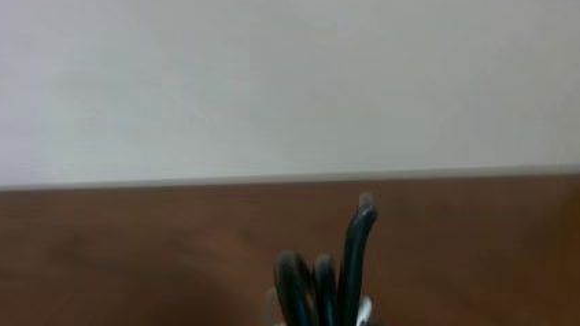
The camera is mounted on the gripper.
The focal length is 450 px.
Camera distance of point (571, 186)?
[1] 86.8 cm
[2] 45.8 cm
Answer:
1
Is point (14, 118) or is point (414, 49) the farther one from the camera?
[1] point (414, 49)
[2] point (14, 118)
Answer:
1
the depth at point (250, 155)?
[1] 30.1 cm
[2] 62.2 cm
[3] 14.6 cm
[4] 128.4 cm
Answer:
2
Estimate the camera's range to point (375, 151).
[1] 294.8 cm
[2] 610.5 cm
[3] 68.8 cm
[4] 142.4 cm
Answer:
3
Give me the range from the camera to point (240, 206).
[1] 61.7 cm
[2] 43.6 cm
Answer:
1
